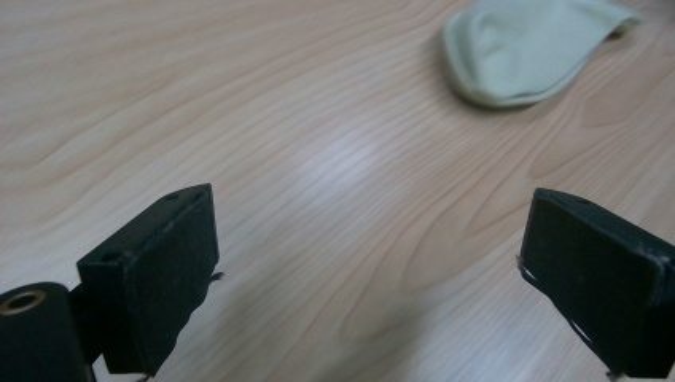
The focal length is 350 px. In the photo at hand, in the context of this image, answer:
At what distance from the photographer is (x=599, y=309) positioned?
2.75 inches

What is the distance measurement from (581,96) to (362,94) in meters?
0.14

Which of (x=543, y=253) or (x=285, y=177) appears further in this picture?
(x=285, y=177)

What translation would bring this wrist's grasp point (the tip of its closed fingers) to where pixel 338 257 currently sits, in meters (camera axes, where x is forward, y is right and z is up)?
(0.013, -0.009, -0.016)

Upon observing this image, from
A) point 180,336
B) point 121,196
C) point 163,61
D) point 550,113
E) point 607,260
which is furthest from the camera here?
point 550,113

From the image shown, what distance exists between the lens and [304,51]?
18.3 centimetres

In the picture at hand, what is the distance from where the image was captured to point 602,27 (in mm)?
225

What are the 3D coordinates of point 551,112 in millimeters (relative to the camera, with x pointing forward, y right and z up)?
(190, 118, 44)

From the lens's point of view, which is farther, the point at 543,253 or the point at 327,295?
the point at 327,295

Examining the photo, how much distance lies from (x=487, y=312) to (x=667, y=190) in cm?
12.9

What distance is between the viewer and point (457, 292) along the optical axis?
12.6 centimetres

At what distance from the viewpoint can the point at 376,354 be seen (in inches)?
4.37

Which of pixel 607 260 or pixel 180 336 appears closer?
pixel 607 260

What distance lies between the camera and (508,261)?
5.36 inches

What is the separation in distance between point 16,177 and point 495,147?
19.8cm

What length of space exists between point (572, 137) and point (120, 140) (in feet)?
0.71

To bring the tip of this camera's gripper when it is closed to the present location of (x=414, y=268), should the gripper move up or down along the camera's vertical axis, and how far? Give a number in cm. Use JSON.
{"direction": "down", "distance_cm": 2.1}

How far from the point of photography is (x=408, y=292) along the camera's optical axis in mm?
123

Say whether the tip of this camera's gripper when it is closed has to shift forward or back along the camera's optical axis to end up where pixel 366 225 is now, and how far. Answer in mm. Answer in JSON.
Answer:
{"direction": "forward", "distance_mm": 21}

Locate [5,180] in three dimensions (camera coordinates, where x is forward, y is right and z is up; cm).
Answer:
(12.1, -11.7, 0.4)

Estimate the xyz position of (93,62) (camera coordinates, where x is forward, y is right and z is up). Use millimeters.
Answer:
(156, -112, 59)

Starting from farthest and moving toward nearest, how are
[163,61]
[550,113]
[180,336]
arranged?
[550,113] → [163,61] → [180,336]

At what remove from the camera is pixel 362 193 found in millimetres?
142

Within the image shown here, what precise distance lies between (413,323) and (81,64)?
0.18 m

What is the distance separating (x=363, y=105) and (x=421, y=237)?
2.81 inches

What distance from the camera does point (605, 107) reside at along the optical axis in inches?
7.89

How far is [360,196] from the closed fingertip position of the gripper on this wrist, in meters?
0.03
